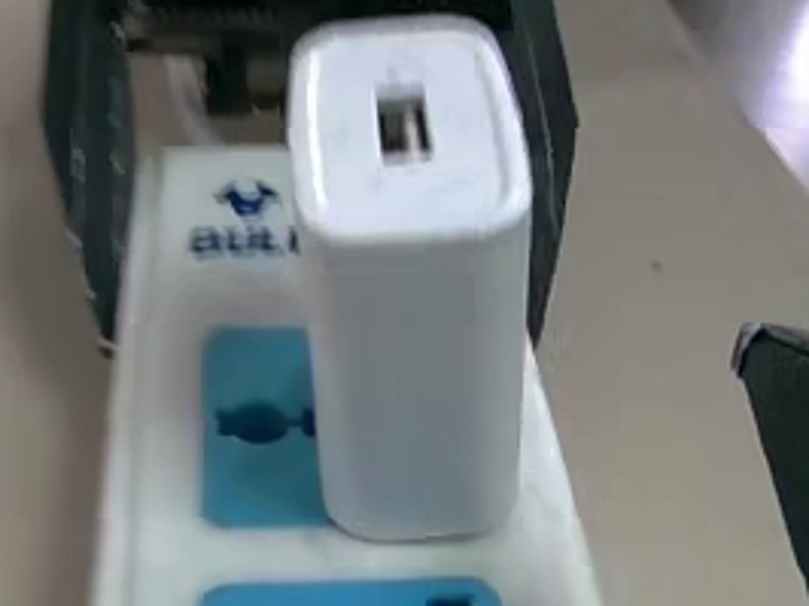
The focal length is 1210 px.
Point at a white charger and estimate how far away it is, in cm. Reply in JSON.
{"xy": [402, 129], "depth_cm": 12.3}
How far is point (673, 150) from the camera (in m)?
0.24
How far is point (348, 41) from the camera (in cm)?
13.2
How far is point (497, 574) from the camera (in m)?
0.13
